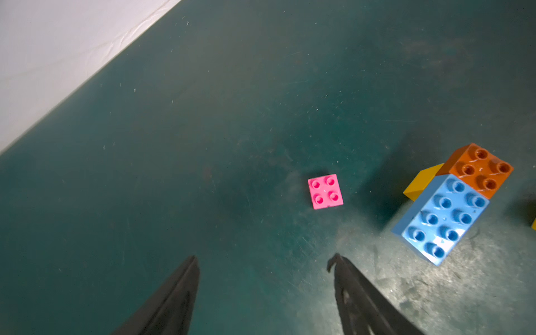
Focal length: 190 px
**Question:** If this camera image were flipped horizontally twice, which side of the yellow brick at (425, 176) would the pink square studded plastic brick at (324, 190) be on: left or right?
**Answer:** Left.

**Question:** Suppose a straight sweep across the picture passes the yellow brick at (425, 176) and then the pink square studded plastic brick at (324, 190). Does it end on the right or left side?
**Answer:** Left.

**Question:** After a top-bottom mirror of this image, would the blue brick at (449, 205) sit in the left or right half?
**Answer:** Right.

